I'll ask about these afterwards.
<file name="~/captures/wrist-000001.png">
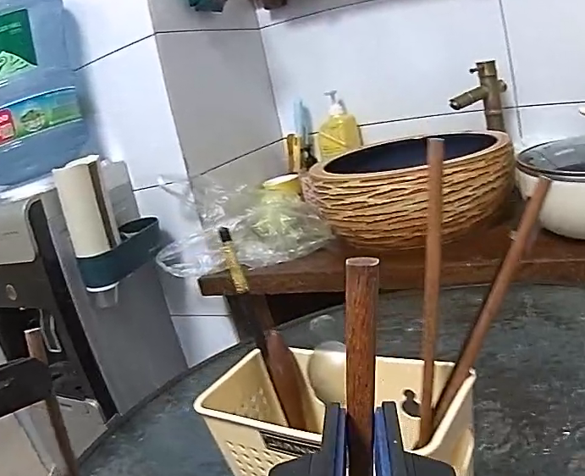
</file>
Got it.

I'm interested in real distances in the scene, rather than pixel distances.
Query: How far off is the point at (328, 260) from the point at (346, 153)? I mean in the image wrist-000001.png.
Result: 289 millimetres.
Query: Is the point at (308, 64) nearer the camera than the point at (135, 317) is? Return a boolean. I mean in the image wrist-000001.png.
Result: False
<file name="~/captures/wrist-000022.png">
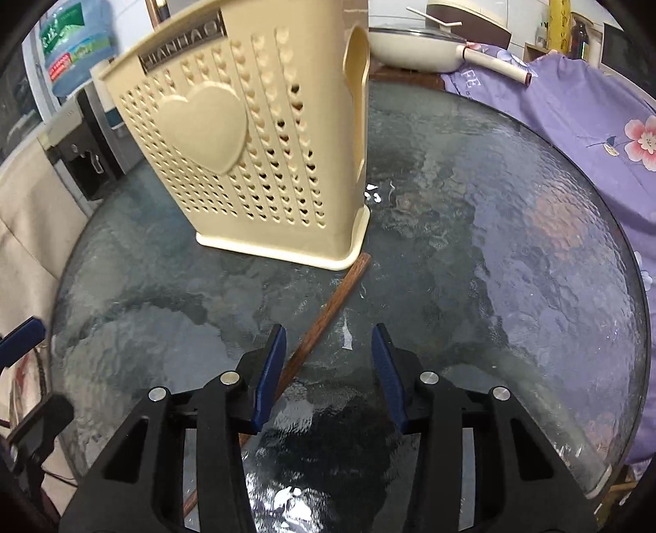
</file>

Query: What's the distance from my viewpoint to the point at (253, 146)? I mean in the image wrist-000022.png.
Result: 99 millimetres.
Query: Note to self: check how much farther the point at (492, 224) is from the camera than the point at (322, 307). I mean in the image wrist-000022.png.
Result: 23 millimetres.
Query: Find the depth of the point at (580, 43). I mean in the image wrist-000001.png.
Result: 957 millimetres.
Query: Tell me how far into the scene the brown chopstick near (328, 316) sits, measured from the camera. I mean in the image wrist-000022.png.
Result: 138 millimetres.
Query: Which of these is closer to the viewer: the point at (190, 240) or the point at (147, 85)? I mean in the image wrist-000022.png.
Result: The point at (147, 85).
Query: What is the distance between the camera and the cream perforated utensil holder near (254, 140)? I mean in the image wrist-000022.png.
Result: 95 millimetres.
